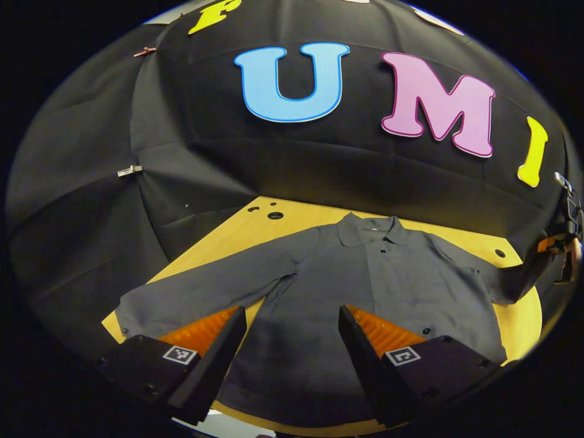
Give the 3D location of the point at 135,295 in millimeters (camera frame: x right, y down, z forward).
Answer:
(-339, 184, 288)

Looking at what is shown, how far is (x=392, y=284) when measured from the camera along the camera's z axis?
34.5 cm

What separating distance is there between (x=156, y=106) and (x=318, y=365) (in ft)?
3.35

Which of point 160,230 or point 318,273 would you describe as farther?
point 160,230

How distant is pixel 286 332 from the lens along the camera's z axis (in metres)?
0.26

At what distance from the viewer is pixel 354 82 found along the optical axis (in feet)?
1.18

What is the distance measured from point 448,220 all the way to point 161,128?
115.9 centimetres

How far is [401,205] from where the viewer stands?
0.57 metres

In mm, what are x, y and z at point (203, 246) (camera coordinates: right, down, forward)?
(-254, 89, 513)

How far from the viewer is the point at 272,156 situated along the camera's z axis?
1.981 feet

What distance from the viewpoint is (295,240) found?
492 mm

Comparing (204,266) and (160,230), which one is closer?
(204,266)

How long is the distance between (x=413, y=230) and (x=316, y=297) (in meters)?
0.41

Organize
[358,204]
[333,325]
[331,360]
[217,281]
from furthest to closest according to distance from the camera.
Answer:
[358,204]
[217,281]
[333,325]
[331,360]

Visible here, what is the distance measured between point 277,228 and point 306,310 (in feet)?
1.07

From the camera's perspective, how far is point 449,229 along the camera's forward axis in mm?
535

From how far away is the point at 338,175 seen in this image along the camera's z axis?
577 mm

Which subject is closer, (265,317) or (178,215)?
(265,317)

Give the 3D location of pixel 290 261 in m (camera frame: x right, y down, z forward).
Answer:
(-0.003, 0.106, 0.415)

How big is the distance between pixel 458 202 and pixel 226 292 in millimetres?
717

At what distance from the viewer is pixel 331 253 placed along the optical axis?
17.66 inches

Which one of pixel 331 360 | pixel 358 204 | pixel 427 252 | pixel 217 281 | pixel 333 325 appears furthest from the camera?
pixel 358 204

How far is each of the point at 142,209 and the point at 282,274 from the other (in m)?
0.65
